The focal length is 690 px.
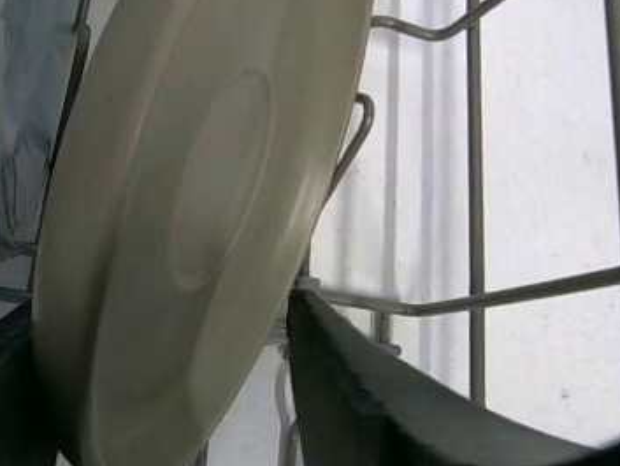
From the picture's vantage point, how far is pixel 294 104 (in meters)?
0.188

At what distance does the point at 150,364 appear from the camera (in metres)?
0.147

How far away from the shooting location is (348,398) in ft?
0.294

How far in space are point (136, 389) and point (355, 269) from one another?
0.395 feet

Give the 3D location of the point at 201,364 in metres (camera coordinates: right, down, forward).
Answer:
(-0.027, 0.033, 0.171)

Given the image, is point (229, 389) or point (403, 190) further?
point (403, 190)

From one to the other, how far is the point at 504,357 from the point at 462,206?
59 mm

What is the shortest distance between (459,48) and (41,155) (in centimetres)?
18.5

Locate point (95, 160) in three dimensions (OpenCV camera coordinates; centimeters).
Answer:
(-3.0, -1.0, 9.3)

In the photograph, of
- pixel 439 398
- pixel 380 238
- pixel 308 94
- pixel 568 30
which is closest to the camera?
pixel 439 398

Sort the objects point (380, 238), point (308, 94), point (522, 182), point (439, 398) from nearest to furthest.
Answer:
point (439, 398) < point (308, 94) < point (380, 238) < point (522, 182)

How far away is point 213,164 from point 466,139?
14.9 centimetres

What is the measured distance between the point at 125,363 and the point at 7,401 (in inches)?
1.76

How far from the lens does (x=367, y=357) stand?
0.340 ft

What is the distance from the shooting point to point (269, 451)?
0.218 meters

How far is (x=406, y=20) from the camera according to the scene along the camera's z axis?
0.936 feet

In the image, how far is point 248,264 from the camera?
191 mm

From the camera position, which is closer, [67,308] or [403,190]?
[67,308]

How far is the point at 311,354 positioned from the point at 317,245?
0.133 meters

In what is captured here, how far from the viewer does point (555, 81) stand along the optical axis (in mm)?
314

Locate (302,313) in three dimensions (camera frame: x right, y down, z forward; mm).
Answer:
(-2, 15, 128)

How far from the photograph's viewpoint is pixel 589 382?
284 millimetres

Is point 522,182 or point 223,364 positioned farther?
point 522,182
